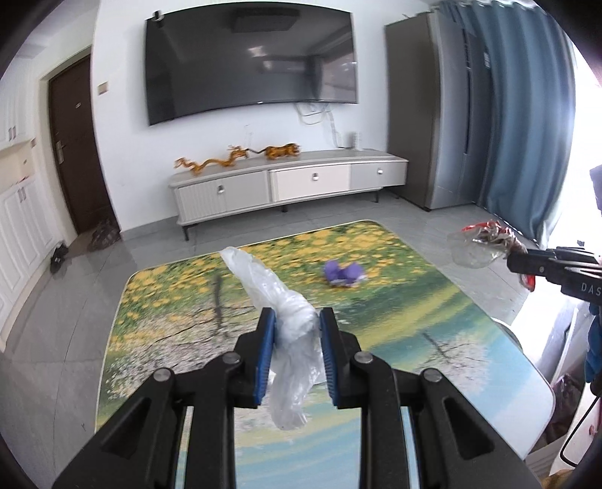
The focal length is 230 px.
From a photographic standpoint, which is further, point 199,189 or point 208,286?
point 199,189

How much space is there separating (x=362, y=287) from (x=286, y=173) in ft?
4.034

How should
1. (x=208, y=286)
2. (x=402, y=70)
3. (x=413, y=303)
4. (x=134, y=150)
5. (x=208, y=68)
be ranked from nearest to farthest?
(x=413, y=303) < (x=208, y=286) < (x=208, y=68) < (x=134, y=150) < (x=402, y=70)

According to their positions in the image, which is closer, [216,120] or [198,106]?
[198,106]

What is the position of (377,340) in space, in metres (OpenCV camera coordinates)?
(0.102, 0.112, 0.272)

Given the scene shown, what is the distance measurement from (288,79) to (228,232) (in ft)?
3.820

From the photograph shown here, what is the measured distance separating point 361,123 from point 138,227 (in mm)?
2020

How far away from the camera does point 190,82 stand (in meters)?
1.067

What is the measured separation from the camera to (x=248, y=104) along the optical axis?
129.9cm

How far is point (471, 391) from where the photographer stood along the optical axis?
0.593ft

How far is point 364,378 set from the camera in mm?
68

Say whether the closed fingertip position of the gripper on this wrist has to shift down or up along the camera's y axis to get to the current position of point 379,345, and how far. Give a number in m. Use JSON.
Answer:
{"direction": "down", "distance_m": 0.082}

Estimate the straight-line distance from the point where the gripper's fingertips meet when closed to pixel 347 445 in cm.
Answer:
16.5

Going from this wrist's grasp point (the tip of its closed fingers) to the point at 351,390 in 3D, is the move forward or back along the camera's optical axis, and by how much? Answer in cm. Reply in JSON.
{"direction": "back", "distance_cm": 6.7}

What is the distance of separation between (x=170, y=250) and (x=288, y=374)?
1486mm

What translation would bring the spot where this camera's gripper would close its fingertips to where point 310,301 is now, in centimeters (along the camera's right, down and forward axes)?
(1.9, 3.6, 20.9)

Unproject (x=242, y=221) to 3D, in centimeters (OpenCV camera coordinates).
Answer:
(-39.7, -22.9, 160.1)

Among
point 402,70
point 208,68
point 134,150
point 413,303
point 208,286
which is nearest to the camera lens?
point 413,303

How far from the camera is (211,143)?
1397mm

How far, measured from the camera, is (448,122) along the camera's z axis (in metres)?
1.228

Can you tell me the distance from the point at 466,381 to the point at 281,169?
4.685ft

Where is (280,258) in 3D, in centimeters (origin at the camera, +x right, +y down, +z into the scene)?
(-3.2, 1.0, 43.6)

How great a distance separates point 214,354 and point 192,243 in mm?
1292

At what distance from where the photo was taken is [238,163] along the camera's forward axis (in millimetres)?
1439

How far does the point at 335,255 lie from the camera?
436 mm

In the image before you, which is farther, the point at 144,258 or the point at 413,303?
the point at 144,258

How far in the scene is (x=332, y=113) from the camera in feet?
5.157
